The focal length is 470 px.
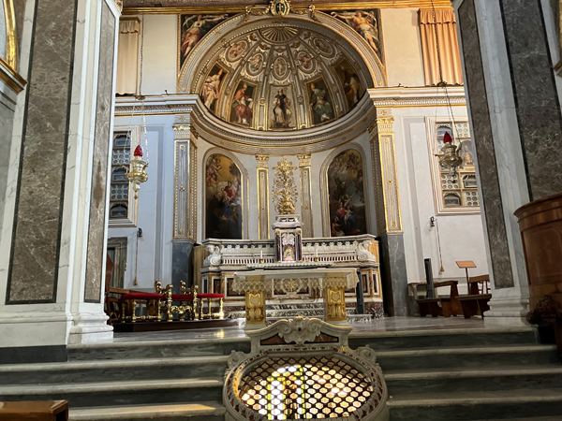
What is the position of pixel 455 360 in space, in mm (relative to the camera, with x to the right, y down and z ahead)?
(1551, 1334, 4137)

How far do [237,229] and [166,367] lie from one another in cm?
995

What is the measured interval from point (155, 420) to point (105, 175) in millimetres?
3066

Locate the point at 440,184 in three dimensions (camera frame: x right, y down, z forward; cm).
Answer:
(416, -67, 1213)

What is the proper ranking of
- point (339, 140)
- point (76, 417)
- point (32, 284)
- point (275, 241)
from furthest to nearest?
1. point (339, 140)
2. point (275, 241)
3. point (32, 284)
4. point (76, 417)

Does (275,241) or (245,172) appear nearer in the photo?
(275,241)

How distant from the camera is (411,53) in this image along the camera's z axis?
13102 millimetres

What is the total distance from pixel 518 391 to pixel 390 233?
8182 mm

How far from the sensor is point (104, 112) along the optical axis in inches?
221

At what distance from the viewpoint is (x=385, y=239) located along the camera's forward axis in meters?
11.9

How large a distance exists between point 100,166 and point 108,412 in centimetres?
286

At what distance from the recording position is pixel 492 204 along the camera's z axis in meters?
5.33

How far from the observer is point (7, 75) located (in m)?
4.85

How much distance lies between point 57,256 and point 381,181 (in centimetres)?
915

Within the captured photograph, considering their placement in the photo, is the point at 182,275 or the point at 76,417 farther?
the point at 182,275

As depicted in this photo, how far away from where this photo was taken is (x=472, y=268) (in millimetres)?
11234

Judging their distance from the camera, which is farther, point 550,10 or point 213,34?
point 213,34

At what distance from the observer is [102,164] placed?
5.45 m

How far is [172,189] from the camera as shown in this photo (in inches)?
477

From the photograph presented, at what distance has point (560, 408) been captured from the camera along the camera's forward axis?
3.47 meters

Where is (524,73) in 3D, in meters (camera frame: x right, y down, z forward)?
(2.72, -1.54, 5.21)

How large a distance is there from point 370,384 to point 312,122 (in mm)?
12117

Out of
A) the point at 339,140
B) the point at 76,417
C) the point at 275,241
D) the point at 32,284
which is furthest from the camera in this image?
the point at 339,140
